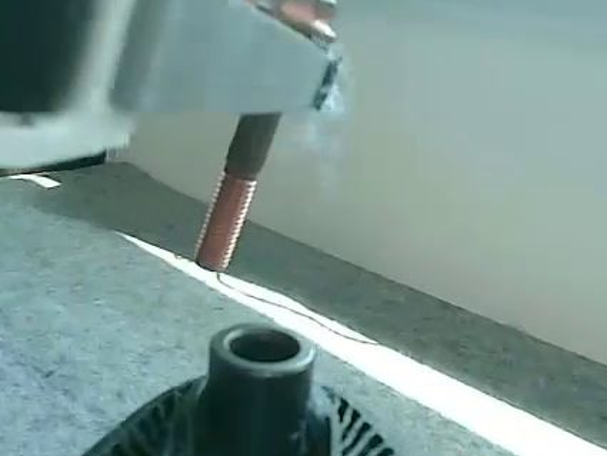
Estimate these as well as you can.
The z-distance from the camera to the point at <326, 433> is 11 cm.
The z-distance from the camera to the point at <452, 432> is 37 cm.
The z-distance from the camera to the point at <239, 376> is 11 cm.
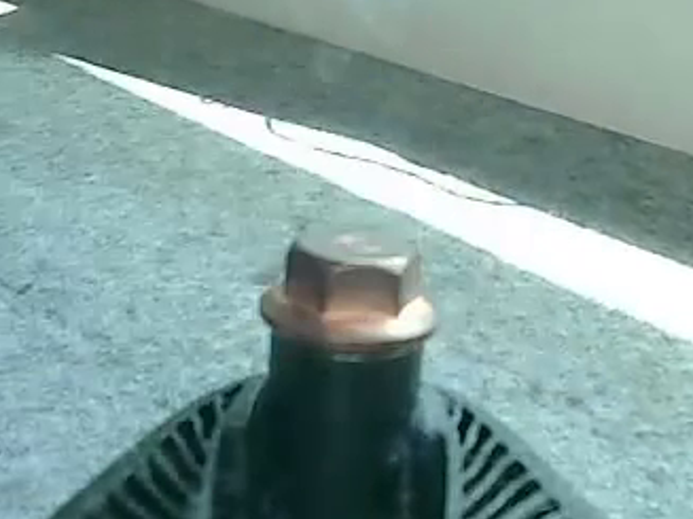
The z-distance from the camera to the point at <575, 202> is 44 cm.
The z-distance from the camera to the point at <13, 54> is 60 cm.
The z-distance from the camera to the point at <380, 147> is 49 cm.
